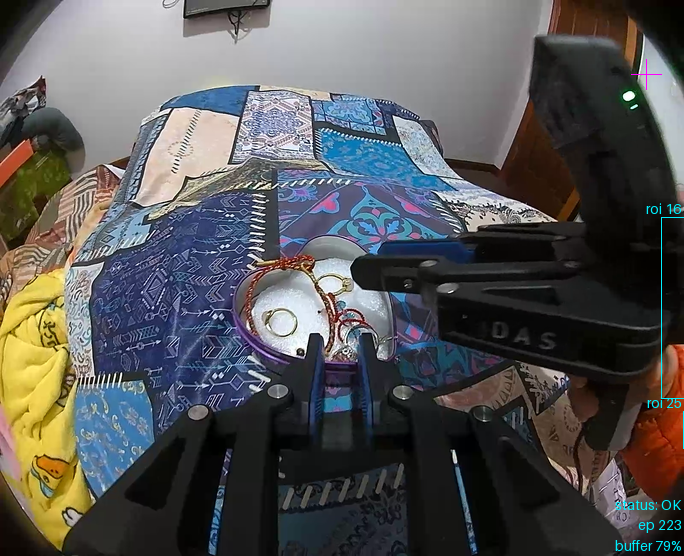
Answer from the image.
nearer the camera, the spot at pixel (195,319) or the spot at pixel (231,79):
spot at pixel (195,319)
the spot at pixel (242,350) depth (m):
0.156
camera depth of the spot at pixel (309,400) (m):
0.075
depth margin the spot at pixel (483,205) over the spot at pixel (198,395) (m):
0.197
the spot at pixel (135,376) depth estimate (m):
0.151
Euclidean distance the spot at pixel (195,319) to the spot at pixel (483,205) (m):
0.370
